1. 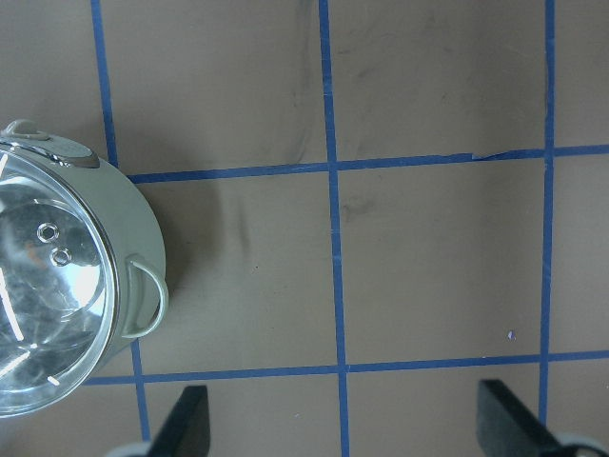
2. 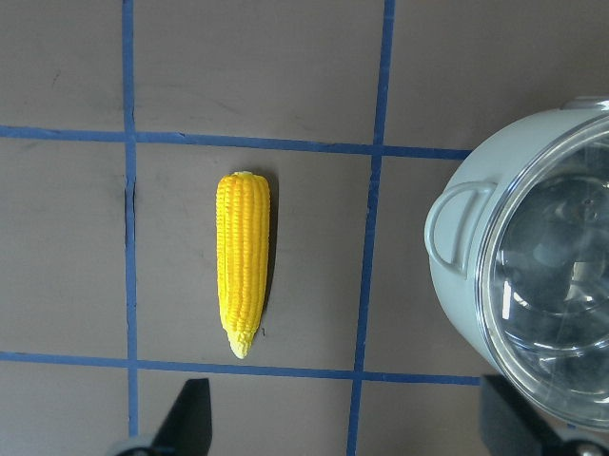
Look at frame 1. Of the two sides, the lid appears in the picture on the left.
